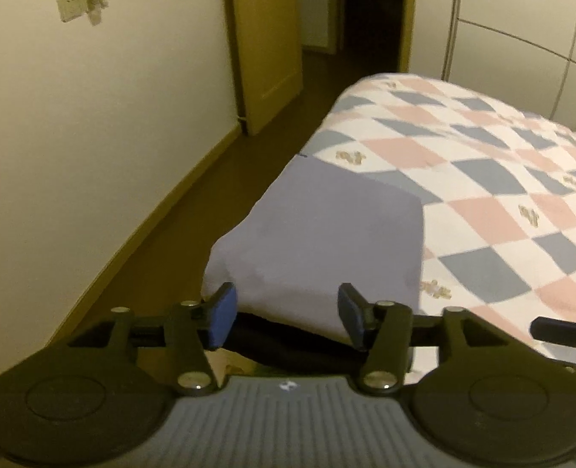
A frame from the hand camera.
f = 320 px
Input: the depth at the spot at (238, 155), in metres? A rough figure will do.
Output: Approximately 1.8 m.
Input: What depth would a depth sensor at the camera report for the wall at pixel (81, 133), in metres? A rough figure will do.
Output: Roughly 0.9 m.
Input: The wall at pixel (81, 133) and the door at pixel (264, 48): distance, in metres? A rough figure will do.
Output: Approximately 1.2 m.
